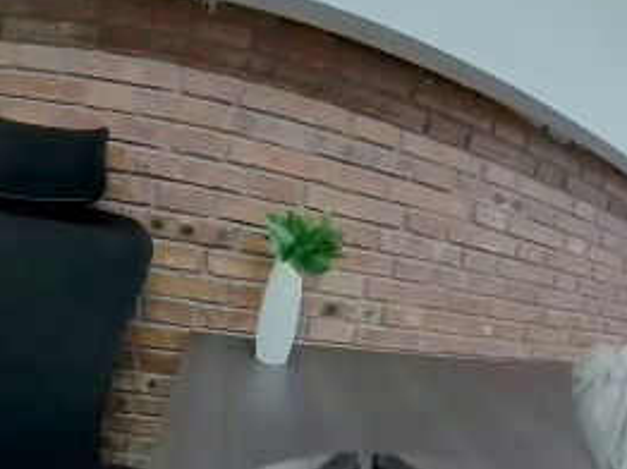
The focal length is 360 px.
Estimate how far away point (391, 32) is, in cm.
61.6
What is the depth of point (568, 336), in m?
1.122
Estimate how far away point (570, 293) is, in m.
1.081
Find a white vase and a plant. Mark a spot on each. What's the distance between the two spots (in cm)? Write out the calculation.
White vase: at (283, 288), depth ≈ 65.8 cm
Plant: at (305, 240), depth ≈ 64.3 cm
Offset in the image plane ≈ 9.7 cm
Depth offset = 65.8 - 64.3 = 1.5 cm
Distance = sqrt(offset in the image plane^2 + depth offset^2) = sqrt(9.7^2 + 1.5^2) = 9.8 cm
